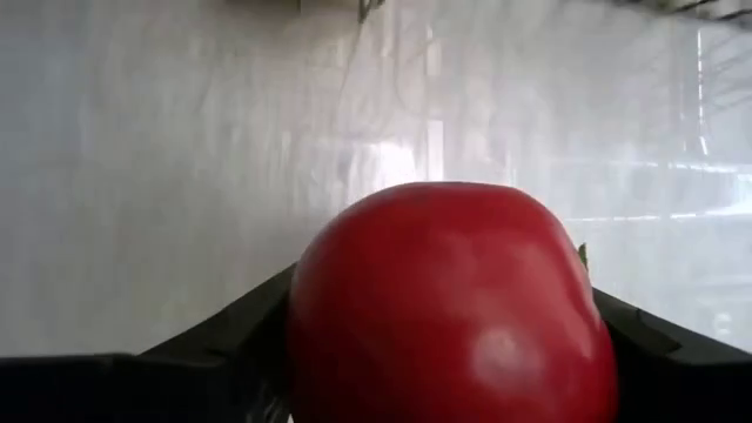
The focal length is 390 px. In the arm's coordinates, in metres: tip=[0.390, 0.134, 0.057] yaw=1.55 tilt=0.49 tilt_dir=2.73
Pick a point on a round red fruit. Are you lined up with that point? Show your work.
Round red fruit: at (452, 307)
Going straight down, the gripper lands at: (418, 279)
Error right in the picture ≈ -0.010 m, ignoring height (the point only appears right of the landing spot because of the viewpoint)
Error up in the picture ≈ 0.000 m
Picture right, in the arm's axes = (cos(yaw), sin(yaw)) = (cos(1.55), sin(1.55)) = (0.021, 1.000)
Picture up, in the arm's axes = (-sin(yaw), cos(yaw)) = (-1.000, 0.021)
Move = error right × picture right + error up × picture up = -0.010 × (0.021, 1.000) + 0.000 × (-1.000, 0.021) = (0.000, -0.010) m
New position = tip + move = (0.390, 0.134) + (0.000, -0.010) = (0.390, 0.124) m
Length of the move = √(0.000² + (-0.010)²) = 0.010 m
Lined up (within 0.02 m)? 0.010 < 0.02, so yes
